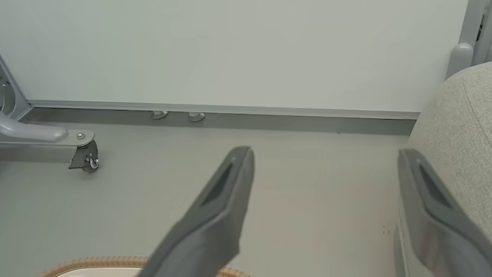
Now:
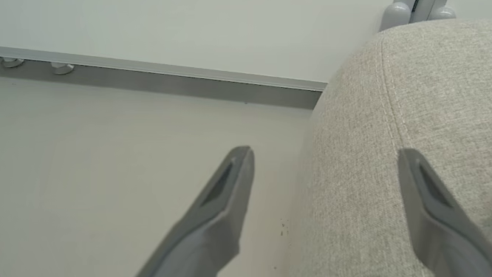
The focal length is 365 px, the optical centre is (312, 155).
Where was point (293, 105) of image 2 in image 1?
[383, 132]
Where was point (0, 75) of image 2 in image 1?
[152, 126]
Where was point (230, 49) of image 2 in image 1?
[328, 91]
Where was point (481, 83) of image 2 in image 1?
out of view
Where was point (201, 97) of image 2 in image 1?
[302, 132]
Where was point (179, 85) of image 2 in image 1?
[284, 123]
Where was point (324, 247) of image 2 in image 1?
hidden
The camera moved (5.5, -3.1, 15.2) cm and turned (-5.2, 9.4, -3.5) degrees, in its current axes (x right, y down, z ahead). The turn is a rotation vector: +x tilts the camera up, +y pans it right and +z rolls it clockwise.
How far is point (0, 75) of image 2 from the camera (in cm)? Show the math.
Match in image 1: (152, 126)
Lens distortion: too large to triangulate
Estimated depth ≈ 68.7 cm
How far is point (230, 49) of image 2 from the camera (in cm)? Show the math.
Match in image 1: (328, 91)
Lens distortion: small
Corrected for the turn = (328, 91) rotated by (5.2, -9.4, 3.5) degrees = (273, 55)
Shift in x = 273 - 230 = 43 px
Pixels from centre = 273 - 312 = -39 px
Depth = (focal length * move right - pixels from centre * move ahead) / shift = (365 * 5.5 - (-39) * 15.2) / 43 = (2007.5 - (-592.8)) / 43 = 2600.3 / 43 = 60.5 cm
